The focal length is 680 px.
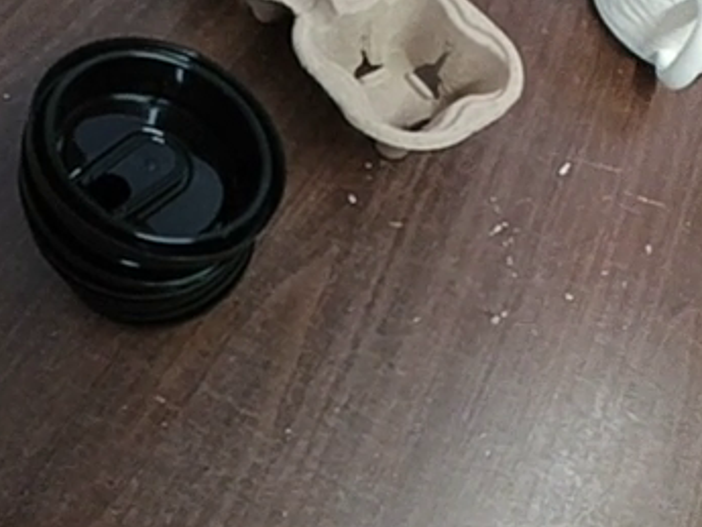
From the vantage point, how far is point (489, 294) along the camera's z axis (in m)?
0.327

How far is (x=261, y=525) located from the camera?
0.264m

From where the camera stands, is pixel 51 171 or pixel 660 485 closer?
pixel 51 171

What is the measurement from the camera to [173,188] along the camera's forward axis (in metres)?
0.229

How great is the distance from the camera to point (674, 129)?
400 mm

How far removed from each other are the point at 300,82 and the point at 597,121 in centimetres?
17.8

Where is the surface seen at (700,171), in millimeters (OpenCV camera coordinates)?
(220, -57, 390)

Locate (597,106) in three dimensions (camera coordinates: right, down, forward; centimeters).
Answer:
(15.1, -9.5, 39.4)

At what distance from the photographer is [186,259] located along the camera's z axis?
20.7 centimetres

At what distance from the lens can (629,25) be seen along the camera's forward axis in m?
0.408

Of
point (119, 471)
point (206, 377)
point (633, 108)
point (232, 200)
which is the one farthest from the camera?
point (633, 108)

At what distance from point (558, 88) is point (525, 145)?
0.055 metres

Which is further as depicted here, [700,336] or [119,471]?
[700,336]

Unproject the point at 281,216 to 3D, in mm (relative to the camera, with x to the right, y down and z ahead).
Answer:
(-33, -22, 323)

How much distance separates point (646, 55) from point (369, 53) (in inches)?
7.60

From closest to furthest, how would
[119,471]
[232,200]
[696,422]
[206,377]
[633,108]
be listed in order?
[232,200]
[119,471]
[206,377]
[696,422]
[633,108]

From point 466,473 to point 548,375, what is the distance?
6.3 centimetres

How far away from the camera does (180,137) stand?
0.241 metres

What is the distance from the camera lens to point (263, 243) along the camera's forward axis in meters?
0.316

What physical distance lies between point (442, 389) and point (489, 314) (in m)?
0.045

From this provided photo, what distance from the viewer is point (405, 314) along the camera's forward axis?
31.4 centimetres

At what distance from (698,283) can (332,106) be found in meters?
0.226

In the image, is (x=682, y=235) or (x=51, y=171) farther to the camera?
(x=682, y=235)
